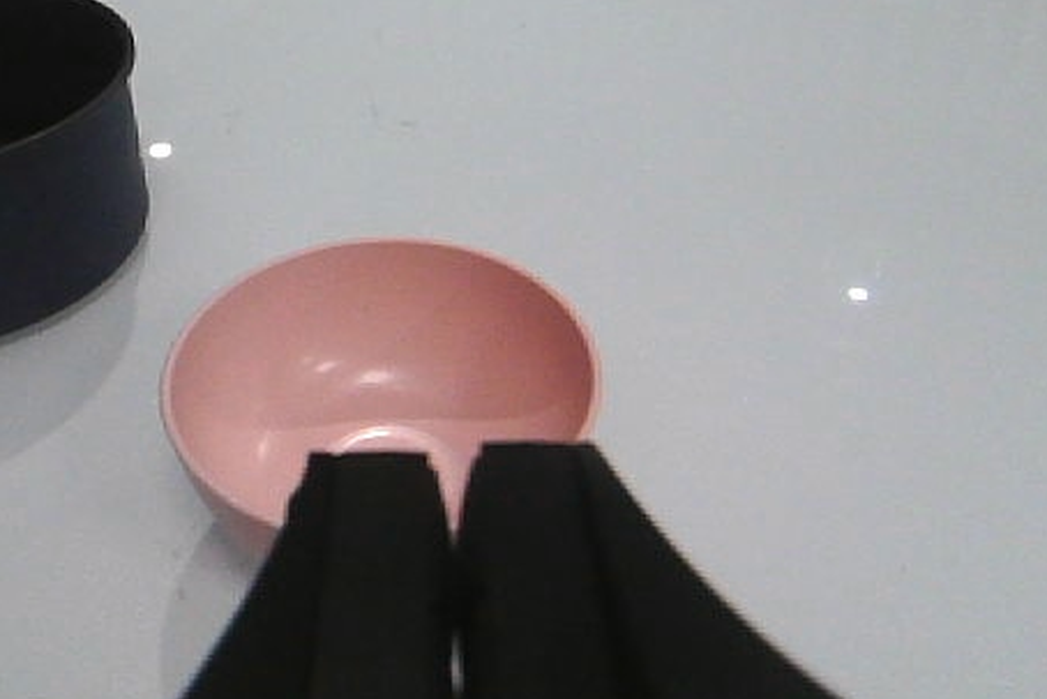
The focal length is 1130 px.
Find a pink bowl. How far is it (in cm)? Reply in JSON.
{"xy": [416, 347], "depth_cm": 40.9}
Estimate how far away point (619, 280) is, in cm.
48.1
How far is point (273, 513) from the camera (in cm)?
35.8
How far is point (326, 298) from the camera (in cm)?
40.2
